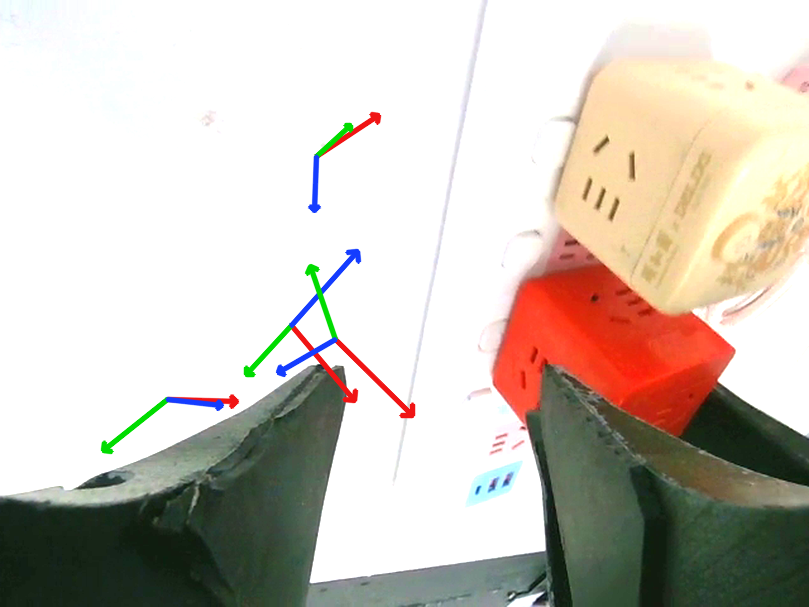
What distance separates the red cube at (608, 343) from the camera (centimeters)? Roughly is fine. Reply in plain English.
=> I'd estimate 19 cm.
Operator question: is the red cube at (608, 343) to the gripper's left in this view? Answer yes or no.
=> no
